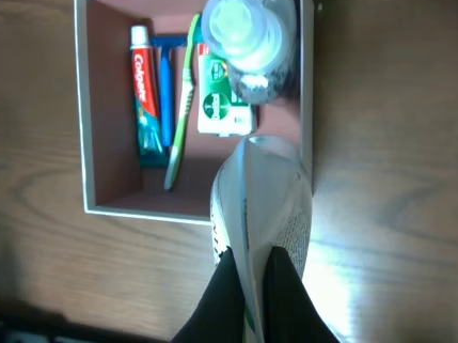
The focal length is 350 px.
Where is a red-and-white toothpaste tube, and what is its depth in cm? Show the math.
Pixel: (151, 150)
Endpoints: (135, 26), (154, 165)
Span in the image = √((154 - 135)² + (165 - 26)²) = 140 px
Actual span ≈ 14.6 cm
Distance = focal length × actual span / span in the image = 350 × 14.6 / 140 = 36.5 cm
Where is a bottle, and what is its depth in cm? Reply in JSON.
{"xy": [249, 16], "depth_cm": 17.7}
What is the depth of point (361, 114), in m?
0.33
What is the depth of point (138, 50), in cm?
35.1
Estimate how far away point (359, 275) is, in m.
0.34
